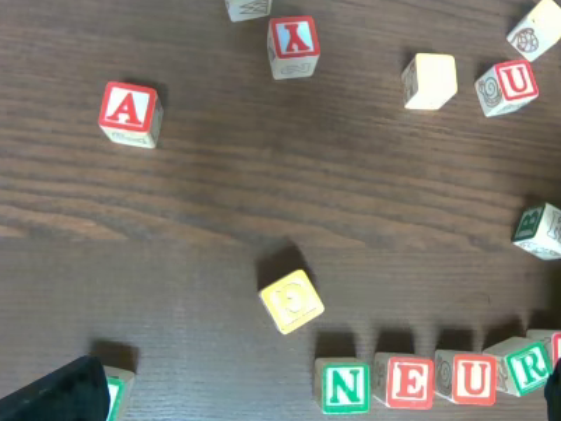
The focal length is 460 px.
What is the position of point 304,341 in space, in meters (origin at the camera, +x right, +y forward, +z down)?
(0.016, 0.303, 0.088)

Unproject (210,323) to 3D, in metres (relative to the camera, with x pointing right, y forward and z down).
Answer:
(-0.045, 0.300, 0.074)

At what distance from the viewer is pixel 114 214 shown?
30.7 centimetres

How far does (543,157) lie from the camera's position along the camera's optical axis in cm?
34.7

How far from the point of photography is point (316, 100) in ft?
1.103

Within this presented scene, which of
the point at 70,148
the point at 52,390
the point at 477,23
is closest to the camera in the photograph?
the point at 52,390

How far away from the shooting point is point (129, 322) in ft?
0.970

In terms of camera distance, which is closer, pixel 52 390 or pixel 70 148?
pixel 52 390

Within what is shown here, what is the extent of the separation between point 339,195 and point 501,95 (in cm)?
14.2

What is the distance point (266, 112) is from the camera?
331 mm

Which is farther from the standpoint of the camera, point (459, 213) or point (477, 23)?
point (477, 23)

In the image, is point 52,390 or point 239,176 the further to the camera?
point 239,176

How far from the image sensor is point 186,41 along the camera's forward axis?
0.335 m

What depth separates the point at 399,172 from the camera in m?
0.332

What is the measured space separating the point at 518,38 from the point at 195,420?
0.374 m

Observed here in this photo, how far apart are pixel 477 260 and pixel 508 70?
0.469ft

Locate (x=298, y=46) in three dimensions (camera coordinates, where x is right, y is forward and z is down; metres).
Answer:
(0.013, 0.310, -0.111)

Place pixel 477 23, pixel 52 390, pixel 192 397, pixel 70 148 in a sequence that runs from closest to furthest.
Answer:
1. pixel 52 390
2. pixel 192 397
3. pixel 70 148
4. pixel 477 23

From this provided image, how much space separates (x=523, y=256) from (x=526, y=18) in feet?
0.605

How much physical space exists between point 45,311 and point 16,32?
0.187 metres

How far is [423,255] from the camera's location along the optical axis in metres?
0.323

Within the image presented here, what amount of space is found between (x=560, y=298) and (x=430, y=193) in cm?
13.0

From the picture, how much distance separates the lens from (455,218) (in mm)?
330
